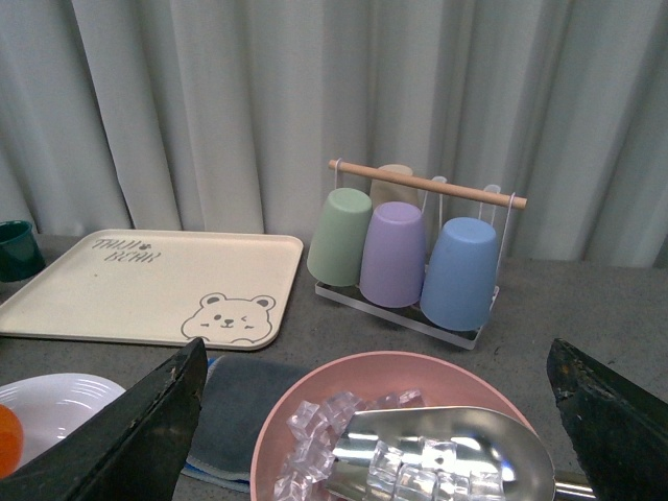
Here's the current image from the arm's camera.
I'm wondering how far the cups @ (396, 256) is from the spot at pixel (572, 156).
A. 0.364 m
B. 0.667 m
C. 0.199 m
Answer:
A. 0.364 m
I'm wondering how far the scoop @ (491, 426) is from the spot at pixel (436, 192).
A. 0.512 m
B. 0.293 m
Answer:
B. 0.293 m
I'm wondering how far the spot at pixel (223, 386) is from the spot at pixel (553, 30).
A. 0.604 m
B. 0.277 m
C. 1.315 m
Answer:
A. 0.604 m
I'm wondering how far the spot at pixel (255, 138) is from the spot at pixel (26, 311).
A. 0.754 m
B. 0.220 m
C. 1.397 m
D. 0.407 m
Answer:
D. 0.407 m
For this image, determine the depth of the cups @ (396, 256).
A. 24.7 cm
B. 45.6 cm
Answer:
B. 45.6 cm
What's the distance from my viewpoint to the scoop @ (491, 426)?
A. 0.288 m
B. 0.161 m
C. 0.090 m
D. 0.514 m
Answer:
A. 0.288 m
